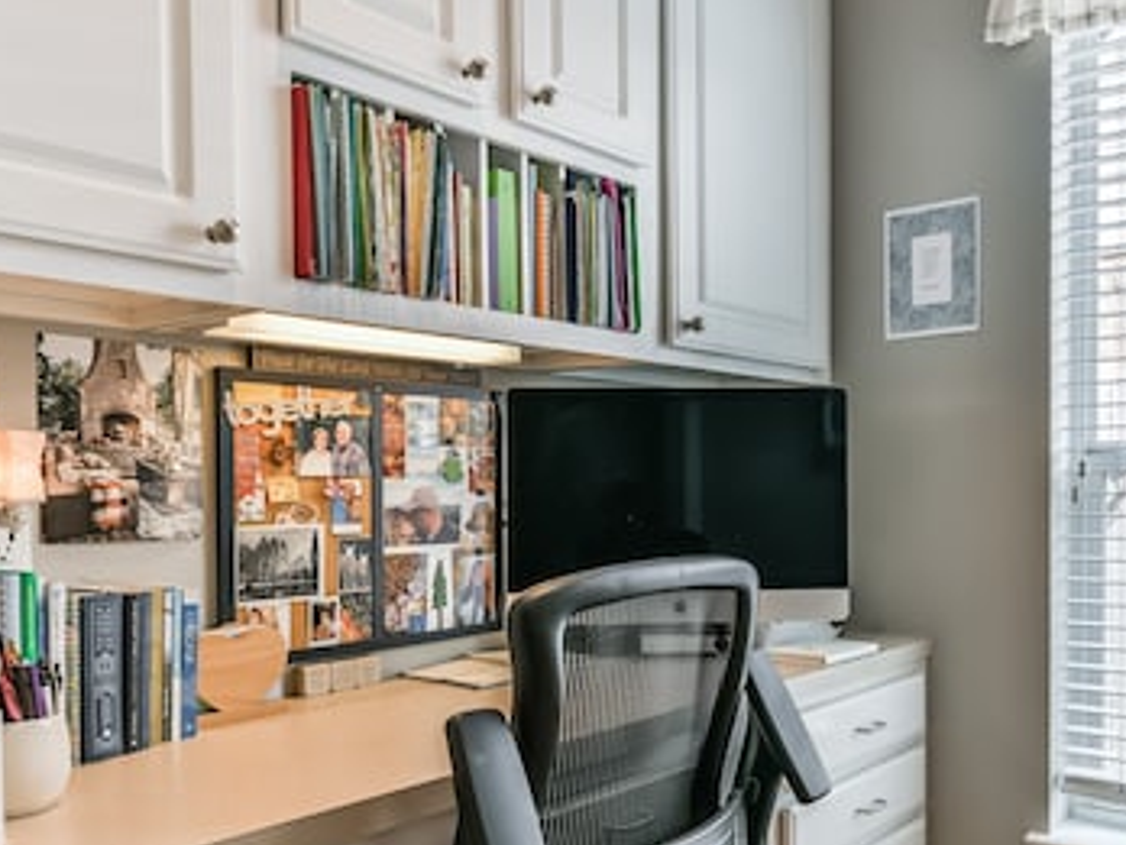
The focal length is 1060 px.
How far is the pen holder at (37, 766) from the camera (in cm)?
117.3
